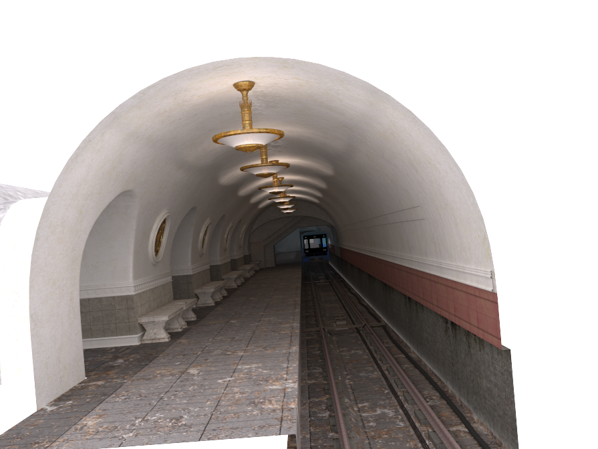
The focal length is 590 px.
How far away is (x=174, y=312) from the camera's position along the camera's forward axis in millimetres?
12001

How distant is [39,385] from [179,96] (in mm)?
4105

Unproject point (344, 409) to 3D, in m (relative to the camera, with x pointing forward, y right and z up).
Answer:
(9.50, 0.73, -2.98)

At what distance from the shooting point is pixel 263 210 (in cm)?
3487

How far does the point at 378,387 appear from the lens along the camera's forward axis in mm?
11158

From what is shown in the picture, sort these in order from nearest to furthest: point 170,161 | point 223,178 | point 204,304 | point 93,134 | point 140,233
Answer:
point 93,134 → point 170,161 → point 140,233 → point 223,178 → point 204,304

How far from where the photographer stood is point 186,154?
1127cm

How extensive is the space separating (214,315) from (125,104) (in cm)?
866

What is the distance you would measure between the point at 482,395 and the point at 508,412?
1.08 meters

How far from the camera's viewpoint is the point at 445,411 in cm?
907

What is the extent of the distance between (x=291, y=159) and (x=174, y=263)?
4633mm

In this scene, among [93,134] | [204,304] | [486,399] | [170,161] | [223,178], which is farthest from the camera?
[204,304]

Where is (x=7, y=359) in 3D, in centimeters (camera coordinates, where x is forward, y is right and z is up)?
(870, -434, -201)

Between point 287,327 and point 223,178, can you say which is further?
point 223,178

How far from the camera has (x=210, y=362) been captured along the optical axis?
9.12 meters

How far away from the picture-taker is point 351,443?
7.74 m

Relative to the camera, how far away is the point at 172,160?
10908 millimetres

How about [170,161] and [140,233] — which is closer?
[170,161]

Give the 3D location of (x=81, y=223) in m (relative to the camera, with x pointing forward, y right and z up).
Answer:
(8.45, -3.12, 0.01)

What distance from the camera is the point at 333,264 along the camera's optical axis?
4821 centimetres

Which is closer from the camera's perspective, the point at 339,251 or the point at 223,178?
the point at 223,178

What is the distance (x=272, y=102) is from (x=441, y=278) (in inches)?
157

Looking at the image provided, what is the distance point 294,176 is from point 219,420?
15.6 meters
